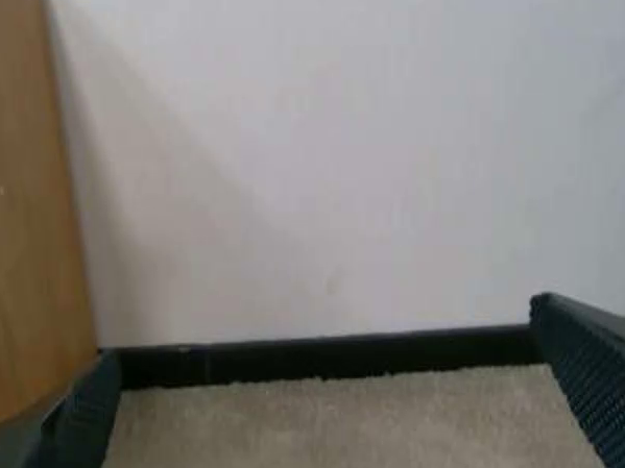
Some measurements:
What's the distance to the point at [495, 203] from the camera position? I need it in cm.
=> 69.2
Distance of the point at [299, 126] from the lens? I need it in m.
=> 0.645
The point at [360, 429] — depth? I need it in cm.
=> 68.5
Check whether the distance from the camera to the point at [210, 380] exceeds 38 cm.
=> Yes
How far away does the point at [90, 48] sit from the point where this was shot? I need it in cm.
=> 60.1
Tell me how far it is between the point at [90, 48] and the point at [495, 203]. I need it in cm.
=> 53.6
